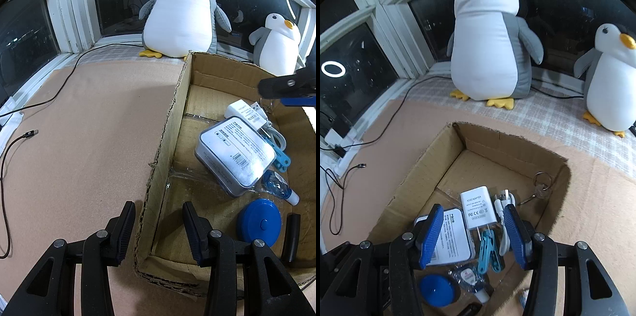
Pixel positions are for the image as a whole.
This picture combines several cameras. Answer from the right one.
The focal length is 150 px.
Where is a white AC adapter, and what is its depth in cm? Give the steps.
Position in the image: (478, 207)
Edge pixels: (463, 211), (492, 203)
Apparent span = sqrt((492 - 463)^2 + (211 - 203)^2) = 30 px
True span ≈ 3.5 cm
Depth = focal length * true span / apparent span = 150 * 3.5 / 30 = 17.5 cm
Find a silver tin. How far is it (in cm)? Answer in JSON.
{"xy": [452, 240], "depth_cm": 16.0}
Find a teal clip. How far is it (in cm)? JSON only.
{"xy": [487, 253], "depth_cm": 14.9}
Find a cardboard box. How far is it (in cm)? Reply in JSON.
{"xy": [433, 156], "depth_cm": 20.2}
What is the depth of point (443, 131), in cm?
19.9
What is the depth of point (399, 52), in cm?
35.8
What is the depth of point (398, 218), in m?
0.18
